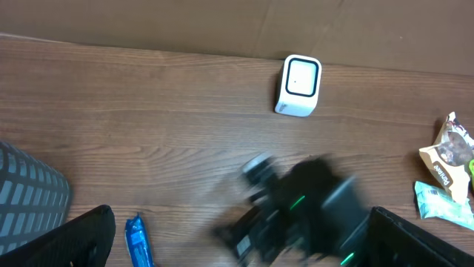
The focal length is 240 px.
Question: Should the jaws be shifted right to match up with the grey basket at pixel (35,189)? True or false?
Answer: False.

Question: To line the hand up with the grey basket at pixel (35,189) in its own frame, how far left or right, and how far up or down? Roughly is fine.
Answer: 28 cm to the left; 14 cm down.

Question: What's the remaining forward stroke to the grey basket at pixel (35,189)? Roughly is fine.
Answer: ~19 cm.

